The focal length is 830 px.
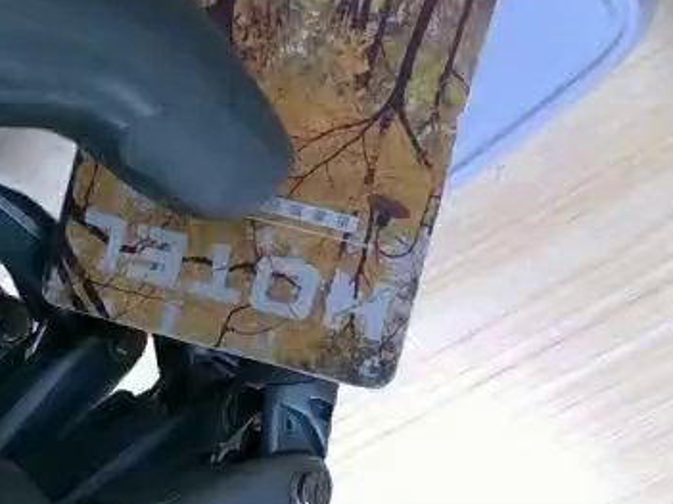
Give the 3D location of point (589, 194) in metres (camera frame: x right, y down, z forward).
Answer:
(0.054, -0.012, 0.187)

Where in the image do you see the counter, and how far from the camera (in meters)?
(670,384), 0.241 meters

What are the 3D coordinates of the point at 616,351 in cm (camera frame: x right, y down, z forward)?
(7.4, 2.7, 22.7)

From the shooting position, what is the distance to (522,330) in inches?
8.46

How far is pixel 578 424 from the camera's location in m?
0.247

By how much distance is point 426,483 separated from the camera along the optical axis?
0.257m

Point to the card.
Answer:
(288, 115)

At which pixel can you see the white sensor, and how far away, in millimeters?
[576,10], 124 millimeters

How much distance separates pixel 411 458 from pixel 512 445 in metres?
0.030

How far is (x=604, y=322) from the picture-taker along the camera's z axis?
0.217 metres

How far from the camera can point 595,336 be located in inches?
8.70

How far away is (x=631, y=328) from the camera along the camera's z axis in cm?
22.1

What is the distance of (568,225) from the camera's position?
19.3 centimetres

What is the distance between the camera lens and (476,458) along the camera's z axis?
25.2cm

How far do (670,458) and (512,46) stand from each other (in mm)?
189
